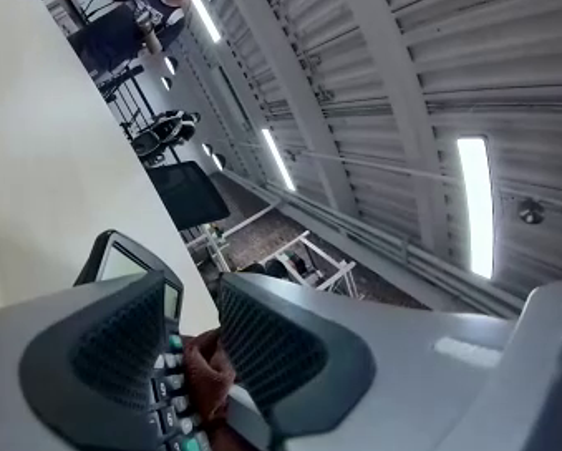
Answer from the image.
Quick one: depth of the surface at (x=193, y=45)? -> approximately 355.2 cm
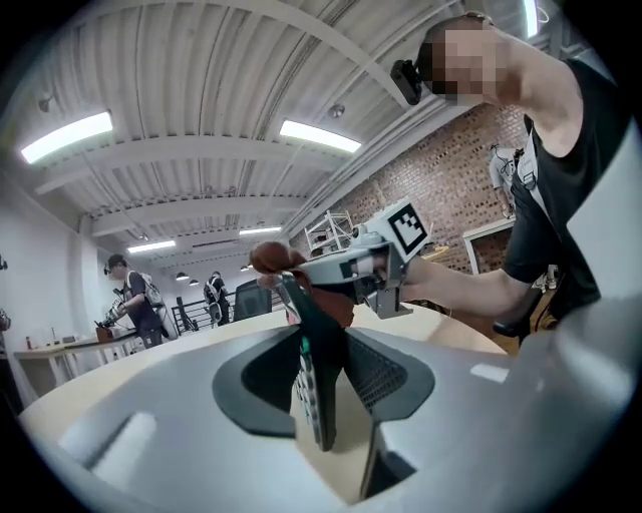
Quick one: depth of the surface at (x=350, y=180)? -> approximately 312.7 cm
